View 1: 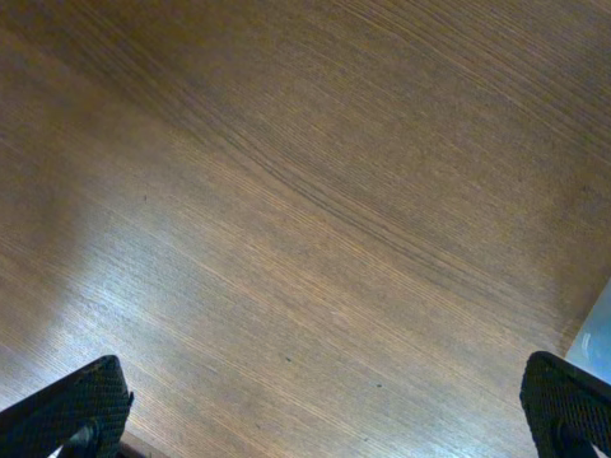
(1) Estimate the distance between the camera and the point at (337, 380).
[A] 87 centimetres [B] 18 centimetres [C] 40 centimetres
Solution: [C] 40 centimetres
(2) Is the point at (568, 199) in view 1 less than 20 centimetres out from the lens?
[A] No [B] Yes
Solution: [A] No
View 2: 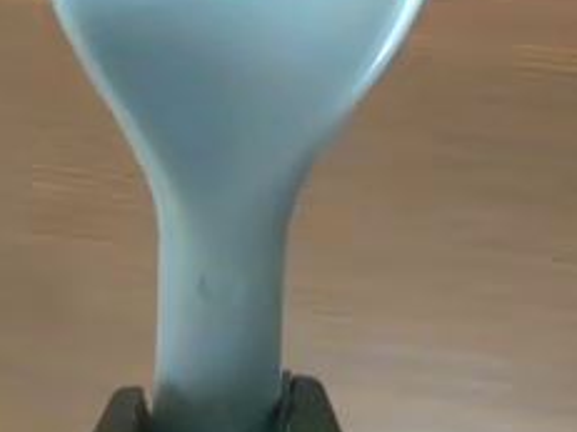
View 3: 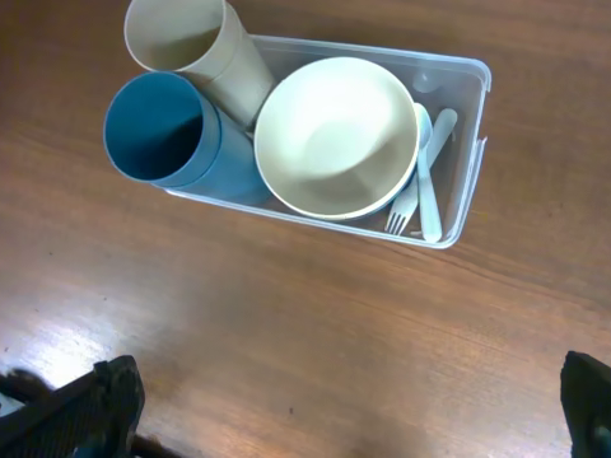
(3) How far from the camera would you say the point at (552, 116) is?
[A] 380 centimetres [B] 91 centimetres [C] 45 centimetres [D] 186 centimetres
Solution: [C] 45 centimetres
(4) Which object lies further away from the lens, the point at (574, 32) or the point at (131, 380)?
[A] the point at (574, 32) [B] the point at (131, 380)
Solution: [A] the point at (574, 32)
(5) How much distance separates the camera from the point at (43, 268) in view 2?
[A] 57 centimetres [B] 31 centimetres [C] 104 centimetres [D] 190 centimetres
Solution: [B] 31 centimetres
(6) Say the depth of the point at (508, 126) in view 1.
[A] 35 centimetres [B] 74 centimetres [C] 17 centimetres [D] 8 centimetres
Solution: [A] 35 centimetres
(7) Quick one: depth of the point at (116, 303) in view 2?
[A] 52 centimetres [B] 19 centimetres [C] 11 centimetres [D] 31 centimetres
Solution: [D] 31 centimetres
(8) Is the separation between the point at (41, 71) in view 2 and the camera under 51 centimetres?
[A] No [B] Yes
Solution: [B] Yes
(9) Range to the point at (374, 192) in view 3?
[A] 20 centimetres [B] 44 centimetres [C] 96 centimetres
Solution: [B] 44 centimetres
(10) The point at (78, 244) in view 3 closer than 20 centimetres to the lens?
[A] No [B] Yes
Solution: [A] No
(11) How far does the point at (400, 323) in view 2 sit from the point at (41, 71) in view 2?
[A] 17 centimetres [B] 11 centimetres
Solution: [A] 17 centimetres
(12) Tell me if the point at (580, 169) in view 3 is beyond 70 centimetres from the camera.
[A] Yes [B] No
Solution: [B] No
